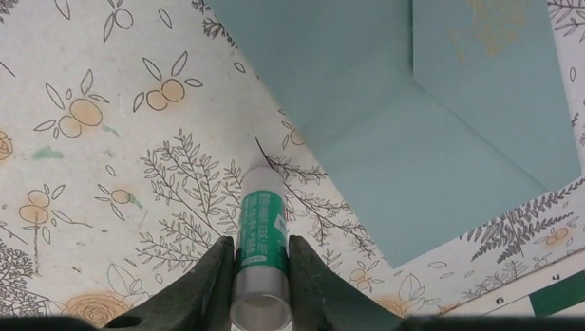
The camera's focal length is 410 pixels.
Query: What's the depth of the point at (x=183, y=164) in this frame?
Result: Close to 18 cm.
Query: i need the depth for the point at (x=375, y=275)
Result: I'd say 25 cm.
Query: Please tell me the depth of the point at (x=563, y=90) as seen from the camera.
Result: Depth: 20 cm.
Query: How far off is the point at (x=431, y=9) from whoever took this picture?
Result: It's about 17 cm away.
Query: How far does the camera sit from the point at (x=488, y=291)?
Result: Around 27 cm.
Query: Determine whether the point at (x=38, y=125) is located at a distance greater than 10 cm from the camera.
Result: Yep.
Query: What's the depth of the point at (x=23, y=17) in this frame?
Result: Depth: 14 cm.
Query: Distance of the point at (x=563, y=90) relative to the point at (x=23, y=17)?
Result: The distance is about 23 cm.
